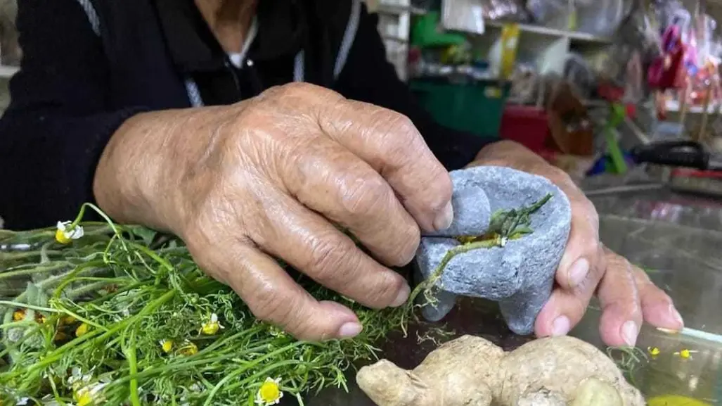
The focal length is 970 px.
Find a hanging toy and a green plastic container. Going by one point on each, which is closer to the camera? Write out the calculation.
Hanging toy: at (669, 62), depth ≈ 282.4 cm
Green plastic container: at (464, 105), depth ≈ 242.9 cm
Depths: 242.9 < 282.4
Closer to the camera: green plastic container
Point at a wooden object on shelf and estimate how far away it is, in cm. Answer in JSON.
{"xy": [569, 121], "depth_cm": 271.1}
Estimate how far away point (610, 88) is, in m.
2.882
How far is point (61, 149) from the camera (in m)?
1.368
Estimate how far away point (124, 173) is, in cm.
129.7
